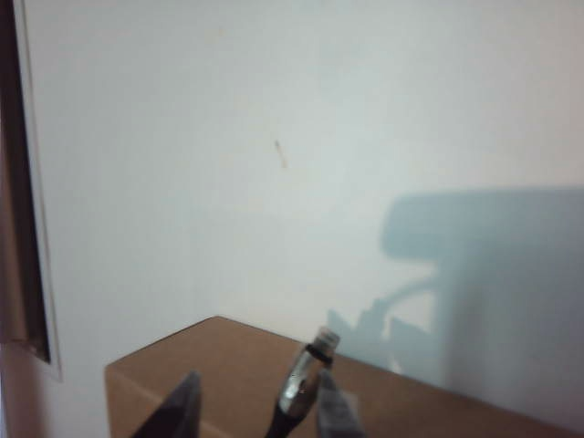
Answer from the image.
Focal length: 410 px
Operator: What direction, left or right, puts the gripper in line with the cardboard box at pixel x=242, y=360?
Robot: left
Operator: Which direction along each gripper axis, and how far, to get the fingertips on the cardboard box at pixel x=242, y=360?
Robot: Left: 1.7 centimeters, down: 6.3 centimeters, forward: 6.5 centimeters.
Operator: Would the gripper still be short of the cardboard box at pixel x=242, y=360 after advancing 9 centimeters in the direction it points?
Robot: No.
